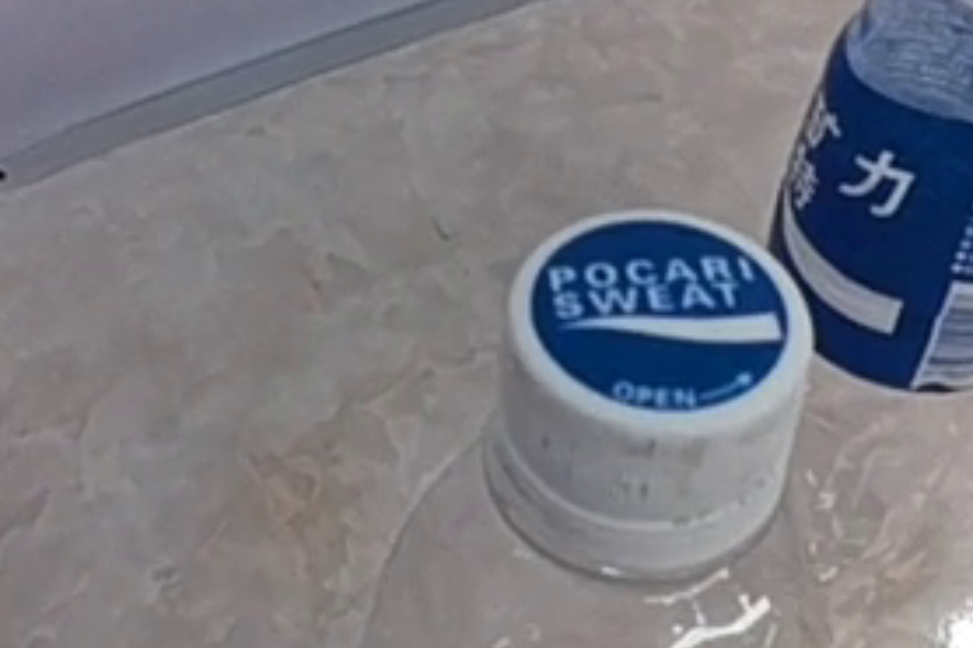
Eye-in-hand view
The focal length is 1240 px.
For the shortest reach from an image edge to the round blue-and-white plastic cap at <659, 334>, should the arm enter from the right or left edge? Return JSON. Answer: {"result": "right"}
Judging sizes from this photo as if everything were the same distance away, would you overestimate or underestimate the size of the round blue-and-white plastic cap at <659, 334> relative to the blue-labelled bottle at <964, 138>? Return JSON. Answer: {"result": "overestimate"}
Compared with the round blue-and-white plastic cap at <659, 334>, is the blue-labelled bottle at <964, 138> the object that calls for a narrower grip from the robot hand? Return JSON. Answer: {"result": "no"}
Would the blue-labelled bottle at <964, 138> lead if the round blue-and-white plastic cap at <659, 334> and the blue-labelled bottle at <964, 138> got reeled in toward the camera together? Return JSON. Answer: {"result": "no"}
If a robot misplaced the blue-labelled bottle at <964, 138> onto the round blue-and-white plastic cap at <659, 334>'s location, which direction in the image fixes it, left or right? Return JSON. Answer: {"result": "right"}
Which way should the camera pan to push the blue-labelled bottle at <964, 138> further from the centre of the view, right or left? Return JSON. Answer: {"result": "left"}
